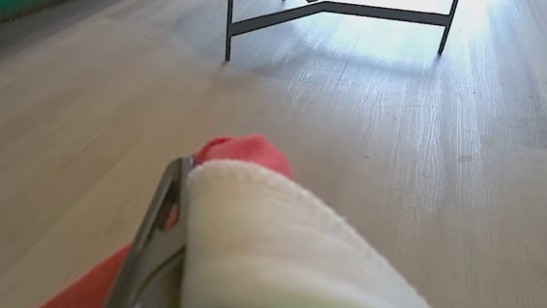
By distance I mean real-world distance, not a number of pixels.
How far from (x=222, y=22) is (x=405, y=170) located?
944 millimetres

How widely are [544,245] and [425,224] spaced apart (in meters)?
0.20

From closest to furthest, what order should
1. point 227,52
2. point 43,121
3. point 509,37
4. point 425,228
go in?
point 425,228
point 43,121
point 227,52
point 509,37

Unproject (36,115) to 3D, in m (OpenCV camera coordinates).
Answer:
(-0.595, -0.091, 1.129)

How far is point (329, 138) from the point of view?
1.16 m

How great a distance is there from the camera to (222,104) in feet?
4.09

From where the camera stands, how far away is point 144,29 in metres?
1.62

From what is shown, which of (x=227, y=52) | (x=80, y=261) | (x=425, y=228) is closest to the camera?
(x=80, y=261)

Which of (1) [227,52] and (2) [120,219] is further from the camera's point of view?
(1) [227,52]

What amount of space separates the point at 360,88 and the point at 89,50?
33.40 inches

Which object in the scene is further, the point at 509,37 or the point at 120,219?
the point at 509,37

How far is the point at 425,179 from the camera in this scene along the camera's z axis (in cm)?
105.6

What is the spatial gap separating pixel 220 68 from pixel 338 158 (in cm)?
50.6

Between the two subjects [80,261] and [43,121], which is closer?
[80,261]

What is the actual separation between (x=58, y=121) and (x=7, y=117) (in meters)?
0.14

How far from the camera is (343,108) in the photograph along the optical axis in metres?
1.27

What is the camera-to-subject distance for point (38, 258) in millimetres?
783

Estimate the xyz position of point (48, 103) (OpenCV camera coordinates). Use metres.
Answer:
(-0.587, -0.129, 1.179)

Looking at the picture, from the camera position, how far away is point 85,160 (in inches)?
39.59

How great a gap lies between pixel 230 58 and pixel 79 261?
85.4cm

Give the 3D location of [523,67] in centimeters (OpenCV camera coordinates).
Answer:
(75.4, -26.9, 154.8)

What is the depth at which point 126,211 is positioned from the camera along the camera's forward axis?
896 millimetres

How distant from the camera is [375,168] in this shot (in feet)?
3.53
